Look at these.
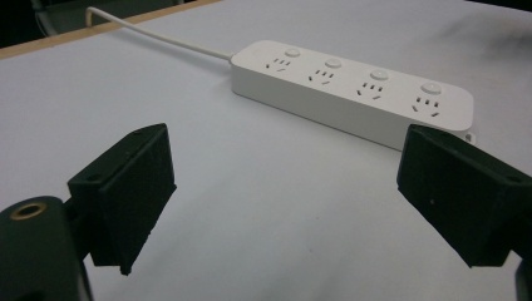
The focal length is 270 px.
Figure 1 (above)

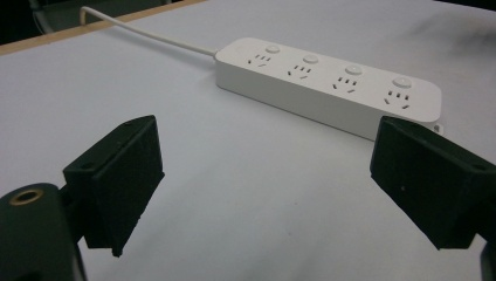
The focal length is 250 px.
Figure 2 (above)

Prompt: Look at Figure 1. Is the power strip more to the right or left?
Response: right

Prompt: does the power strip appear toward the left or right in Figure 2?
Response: right

